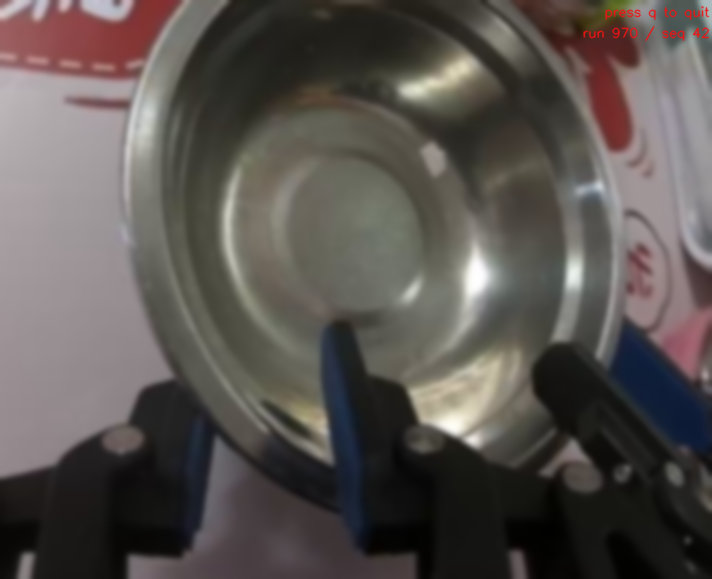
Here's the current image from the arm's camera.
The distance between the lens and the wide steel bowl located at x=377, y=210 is 166mm.
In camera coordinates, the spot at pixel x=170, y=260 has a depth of 89mm.
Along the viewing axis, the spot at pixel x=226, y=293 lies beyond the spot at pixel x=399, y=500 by 63mm.
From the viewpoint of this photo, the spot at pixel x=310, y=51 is 139mm away.
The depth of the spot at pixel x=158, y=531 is 68mm.
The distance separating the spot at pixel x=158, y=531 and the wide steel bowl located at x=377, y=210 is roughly 121mm.
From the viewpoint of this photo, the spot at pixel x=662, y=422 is 146mm away.
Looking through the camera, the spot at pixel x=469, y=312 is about 176mm away.
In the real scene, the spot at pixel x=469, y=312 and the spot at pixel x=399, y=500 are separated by 106mm, point to point.
